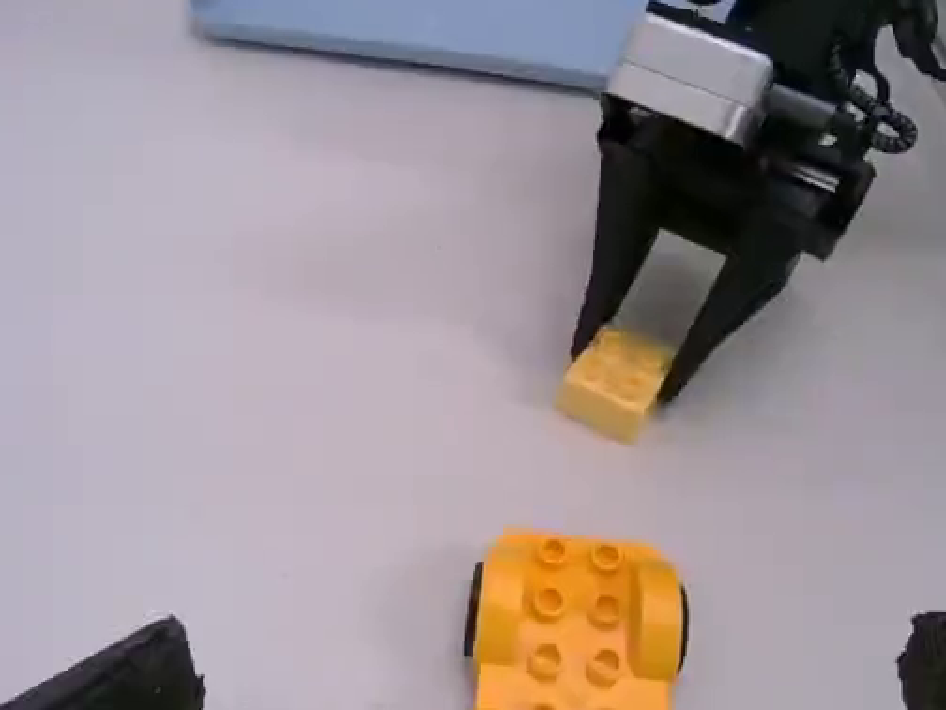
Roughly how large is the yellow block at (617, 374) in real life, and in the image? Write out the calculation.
Actual span ≈ 3.9 cm
Edges: (591, 427), (637, 335)
Span in the image = √((637 - 591)² + (427 - 335)²) = 103 px
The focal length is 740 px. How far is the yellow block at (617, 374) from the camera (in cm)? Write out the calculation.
Distance from the camera = focal length × actual span / span in the image = 740 × 3.9 / 103 = 28.0 cm
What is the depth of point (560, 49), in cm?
49.2
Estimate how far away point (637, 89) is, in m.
0.223
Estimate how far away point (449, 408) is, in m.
0.279
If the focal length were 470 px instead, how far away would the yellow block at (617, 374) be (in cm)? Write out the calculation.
Distance from the camera = focal length × actual span / span in the image = 470 × 3.9 / 103 = 17.8 cm
